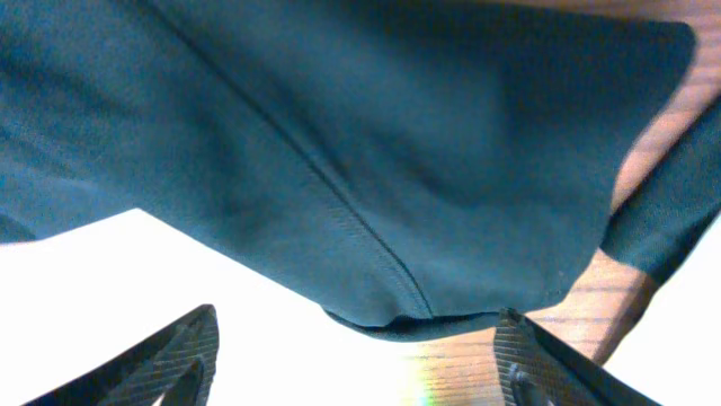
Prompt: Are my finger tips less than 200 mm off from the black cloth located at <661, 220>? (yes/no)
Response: yes

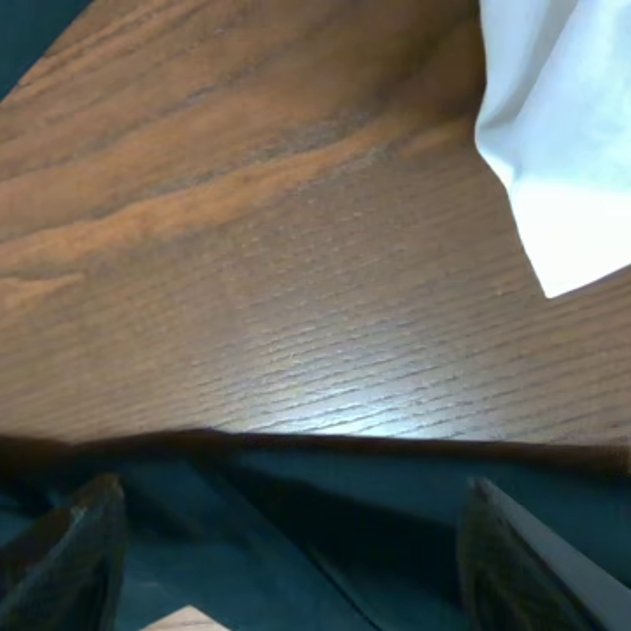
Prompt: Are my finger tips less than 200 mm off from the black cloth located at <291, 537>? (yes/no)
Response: yes

